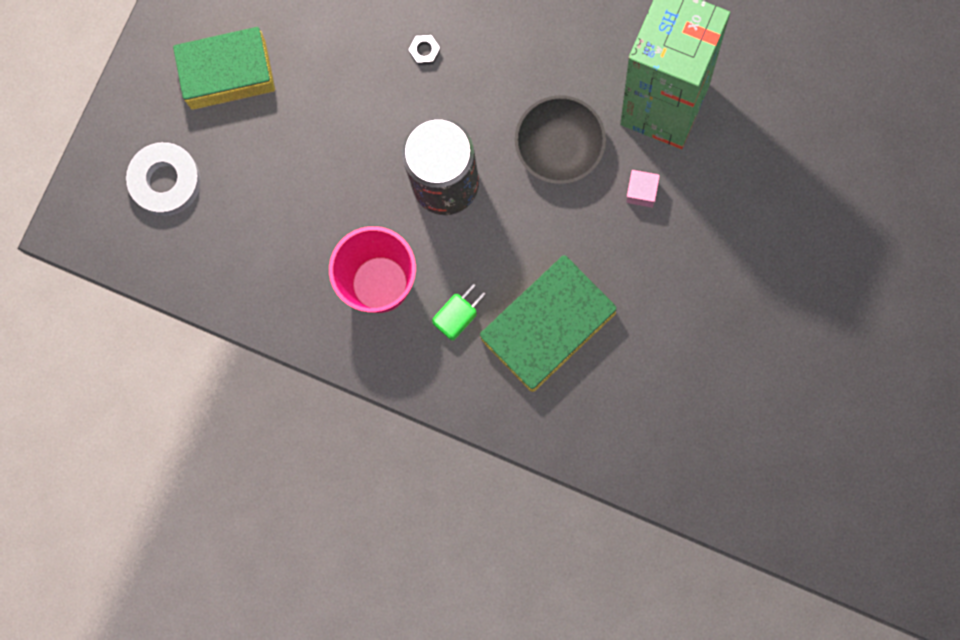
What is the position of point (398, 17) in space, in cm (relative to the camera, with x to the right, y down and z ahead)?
(-8.1, -30.1, 179.2)

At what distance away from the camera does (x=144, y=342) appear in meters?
2.554

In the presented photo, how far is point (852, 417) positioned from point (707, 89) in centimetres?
34.7

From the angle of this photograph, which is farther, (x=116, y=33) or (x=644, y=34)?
(x=116, y=33)

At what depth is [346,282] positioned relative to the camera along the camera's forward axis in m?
1.717

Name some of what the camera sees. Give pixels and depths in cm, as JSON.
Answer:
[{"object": "bowl", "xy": [560, 139], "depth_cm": 176.0}, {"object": "can", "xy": [441, 165], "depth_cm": 163.9}]

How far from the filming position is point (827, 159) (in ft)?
5.740

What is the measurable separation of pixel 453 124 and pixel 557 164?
15.2cm

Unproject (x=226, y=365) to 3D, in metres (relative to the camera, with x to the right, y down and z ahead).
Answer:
(-0.358, 0.064, 2.543)

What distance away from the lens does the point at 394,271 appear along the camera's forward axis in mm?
1745

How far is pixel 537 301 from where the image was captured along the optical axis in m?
1.712

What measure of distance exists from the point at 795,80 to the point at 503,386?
16.38 inches

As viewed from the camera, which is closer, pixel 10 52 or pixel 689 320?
pixel 689 320

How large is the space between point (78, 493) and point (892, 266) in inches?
50.34

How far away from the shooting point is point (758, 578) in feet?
8.078

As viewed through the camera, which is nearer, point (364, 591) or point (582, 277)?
point (582, 277)

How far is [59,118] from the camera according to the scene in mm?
2615

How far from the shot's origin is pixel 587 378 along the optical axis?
1.724m
